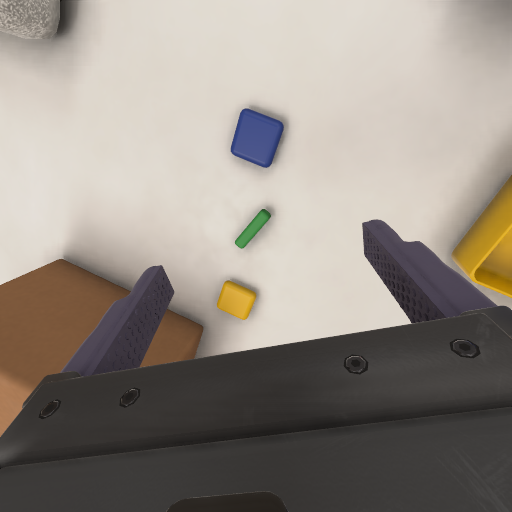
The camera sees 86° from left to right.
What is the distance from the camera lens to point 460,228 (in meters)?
0.273

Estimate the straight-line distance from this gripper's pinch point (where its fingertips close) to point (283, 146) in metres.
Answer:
0.180

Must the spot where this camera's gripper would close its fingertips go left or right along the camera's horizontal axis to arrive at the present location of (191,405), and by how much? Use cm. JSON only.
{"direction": "left", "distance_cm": 1.6}

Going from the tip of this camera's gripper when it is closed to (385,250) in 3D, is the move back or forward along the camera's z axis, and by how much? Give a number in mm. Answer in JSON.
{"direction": "back", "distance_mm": 38}

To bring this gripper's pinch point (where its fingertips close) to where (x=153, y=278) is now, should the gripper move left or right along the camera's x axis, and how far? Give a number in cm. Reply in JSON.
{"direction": "left", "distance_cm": 5.6}

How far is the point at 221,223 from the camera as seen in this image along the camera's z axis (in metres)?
0.341

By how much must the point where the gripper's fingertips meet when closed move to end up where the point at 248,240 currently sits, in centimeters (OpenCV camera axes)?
(-1.2, -2.0, 17.1)

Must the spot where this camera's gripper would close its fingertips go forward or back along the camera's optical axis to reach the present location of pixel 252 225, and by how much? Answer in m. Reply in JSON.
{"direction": "forward", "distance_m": 0.162}

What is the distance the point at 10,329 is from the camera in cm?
30.9

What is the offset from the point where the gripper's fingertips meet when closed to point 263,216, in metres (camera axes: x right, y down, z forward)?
(0.005, -0.046, 0.154)

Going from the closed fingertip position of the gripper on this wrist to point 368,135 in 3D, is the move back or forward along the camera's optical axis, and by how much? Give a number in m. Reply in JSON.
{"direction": "forward", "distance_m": 0.111}

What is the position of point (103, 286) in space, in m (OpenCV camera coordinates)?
(-0.229, 0.046, 0.411)

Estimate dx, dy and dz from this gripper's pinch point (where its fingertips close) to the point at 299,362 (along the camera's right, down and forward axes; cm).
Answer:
(0.6, 2.1, -9.3)

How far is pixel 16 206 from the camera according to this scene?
421 millimetres

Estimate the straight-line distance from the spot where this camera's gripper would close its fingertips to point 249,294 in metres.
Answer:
0.210

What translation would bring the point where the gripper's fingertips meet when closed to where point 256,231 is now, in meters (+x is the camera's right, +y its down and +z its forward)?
(-0.002, -0.030, 0.164)

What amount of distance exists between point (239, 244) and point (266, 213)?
0.167 ft

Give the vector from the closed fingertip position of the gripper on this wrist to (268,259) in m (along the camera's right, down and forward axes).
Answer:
(0.013, 0.002, 0.190)
